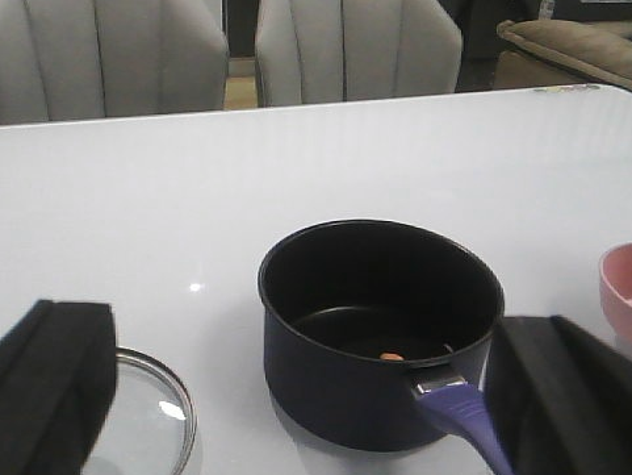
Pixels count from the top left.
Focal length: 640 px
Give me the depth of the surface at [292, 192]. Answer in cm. 75.2
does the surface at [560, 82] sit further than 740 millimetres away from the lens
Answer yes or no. yes
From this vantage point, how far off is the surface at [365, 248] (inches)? 20.9
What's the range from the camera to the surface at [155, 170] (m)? 0.783
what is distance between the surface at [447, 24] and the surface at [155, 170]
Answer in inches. 34.3
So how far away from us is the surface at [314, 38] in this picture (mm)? 1405
